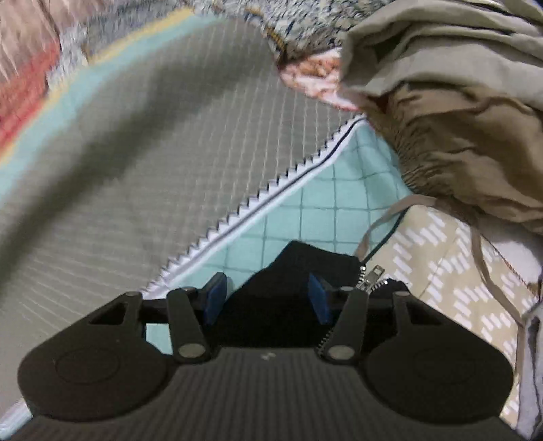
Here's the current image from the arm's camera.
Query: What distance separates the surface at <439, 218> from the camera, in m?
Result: about 0.151 m
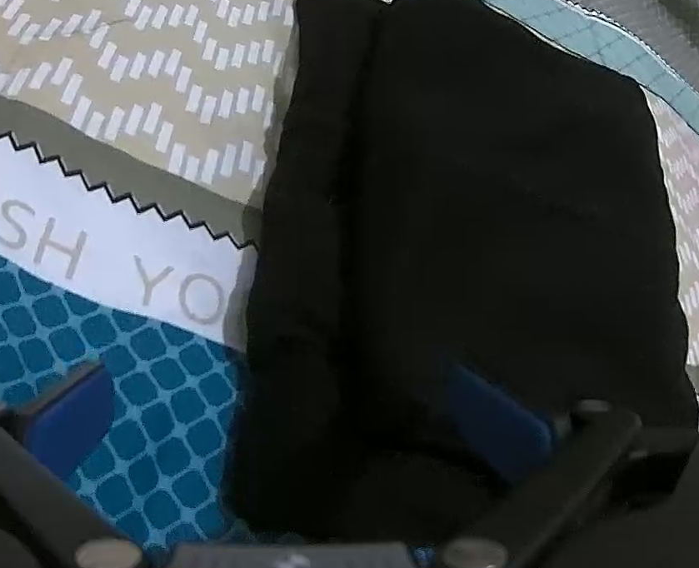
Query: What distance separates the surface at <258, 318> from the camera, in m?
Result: about 0.198 m
